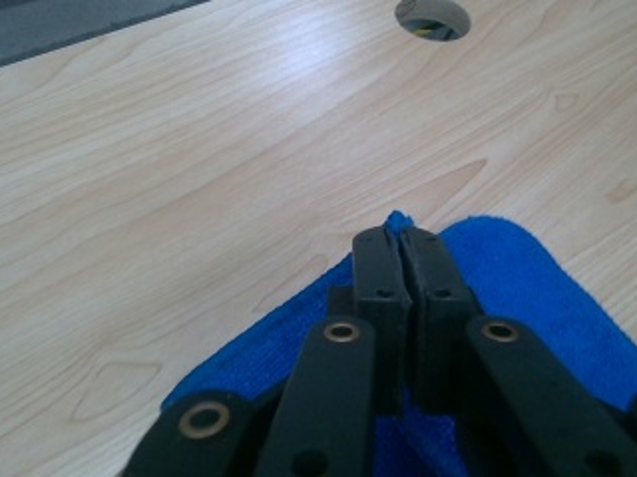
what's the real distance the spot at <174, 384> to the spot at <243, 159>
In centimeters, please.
10.4 cm.
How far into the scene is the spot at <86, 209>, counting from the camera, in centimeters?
19.0 cm.
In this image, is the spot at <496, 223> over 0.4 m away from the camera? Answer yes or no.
No.
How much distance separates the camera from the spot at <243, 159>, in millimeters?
206 mm.
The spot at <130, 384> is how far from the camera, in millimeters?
153 mm.
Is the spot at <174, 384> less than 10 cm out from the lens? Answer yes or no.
No.
